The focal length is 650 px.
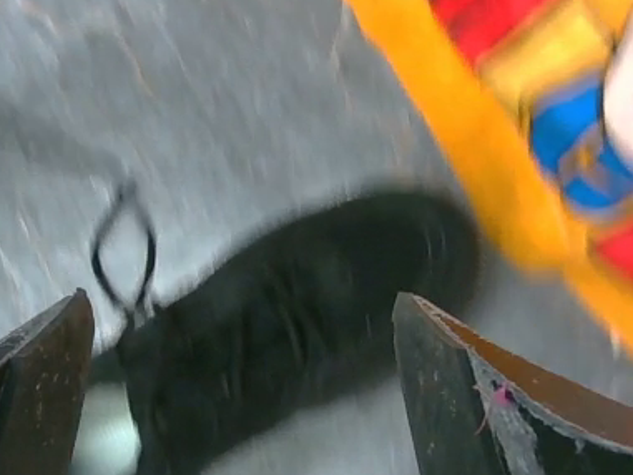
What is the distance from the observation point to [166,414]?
0.263m

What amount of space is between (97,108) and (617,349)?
1.109 feet

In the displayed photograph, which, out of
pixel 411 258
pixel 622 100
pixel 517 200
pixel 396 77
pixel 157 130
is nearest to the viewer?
pixel 622 100

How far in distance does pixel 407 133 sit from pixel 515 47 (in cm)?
8.8

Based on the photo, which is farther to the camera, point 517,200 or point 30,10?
point 30,10

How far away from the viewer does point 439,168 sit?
368 millimetres

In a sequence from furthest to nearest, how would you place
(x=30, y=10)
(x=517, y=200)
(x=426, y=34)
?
(x=30, y=10) → (x=426, y=34) → (x=517, y=200)

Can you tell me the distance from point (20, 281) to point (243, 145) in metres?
0.174

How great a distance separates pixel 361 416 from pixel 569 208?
150mm

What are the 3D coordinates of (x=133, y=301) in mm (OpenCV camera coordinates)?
(-113, 40, 394)

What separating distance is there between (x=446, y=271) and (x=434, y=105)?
11.1cm

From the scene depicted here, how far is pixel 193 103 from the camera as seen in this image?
407 millimetres

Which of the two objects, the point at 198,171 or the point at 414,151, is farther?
the point at 198,171

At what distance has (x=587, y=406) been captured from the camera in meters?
0.088

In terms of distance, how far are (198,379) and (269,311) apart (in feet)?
0.144

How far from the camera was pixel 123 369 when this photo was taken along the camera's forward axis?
0.280 meters

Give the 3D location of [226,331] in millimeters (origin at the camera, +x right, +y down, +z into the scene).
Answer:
(-40, 41, 284)

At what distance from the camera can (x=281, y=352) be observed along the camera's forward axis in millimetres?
282

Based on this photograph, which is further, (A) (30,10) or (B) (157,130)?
(A) (30,10)

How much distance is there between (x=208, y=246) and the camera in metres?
0.389

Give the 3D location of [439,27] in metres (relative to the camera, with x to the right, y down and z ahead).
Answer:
(0.064, -0.111, 0.347)

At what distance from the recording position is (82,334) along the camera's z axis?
13.7 centimetres

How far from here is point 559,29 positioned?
283mm
